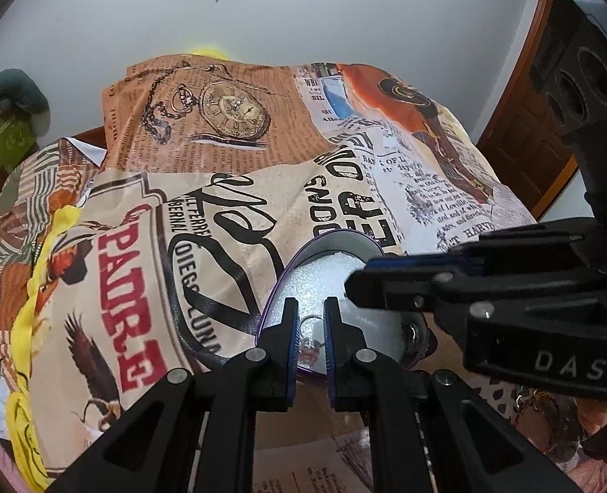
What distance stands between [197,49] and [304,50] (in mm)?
516

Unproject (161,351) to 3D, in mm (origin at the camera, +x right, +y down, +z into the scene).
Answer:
(-85, 63, 127)

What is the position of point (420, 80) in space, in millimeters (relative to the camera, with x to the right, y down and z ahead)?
(731, -1048, 1254)

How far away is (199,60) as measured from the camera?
1.255 feet

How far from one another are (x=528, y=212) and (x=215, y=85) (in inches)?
22.16

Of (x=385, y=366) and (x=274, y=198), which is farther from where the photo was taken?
(x=274, y=198)

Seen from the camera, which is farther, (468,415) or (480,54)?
(480,54)

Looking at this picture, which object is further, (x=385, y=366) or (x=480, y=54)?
(x=480, y=54)

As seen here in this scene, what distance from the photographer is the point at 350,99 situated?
52.3 centimetres

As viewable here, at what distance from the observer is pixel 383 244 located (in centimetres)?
20.8

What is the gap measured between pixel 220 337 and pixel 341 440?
0.10 m

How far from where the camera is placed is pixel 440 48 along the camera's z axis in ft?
3.45

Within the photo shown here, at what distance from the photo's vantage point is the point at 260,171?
0.31m

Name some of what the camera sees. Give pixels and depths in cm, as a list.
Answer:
- stone [309, 346]: 13.4 cm
- newspaper-print blanket [187, 223]: 19.5 cm
- wooden door [522, 139]: 123.6 cm

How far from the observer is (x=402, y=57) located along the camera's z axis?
43.42 inches

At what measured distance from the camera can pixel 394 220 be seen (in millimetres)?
225

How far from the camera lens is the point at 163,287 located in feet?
0.49

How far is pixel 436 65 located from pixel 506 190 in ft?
4.68
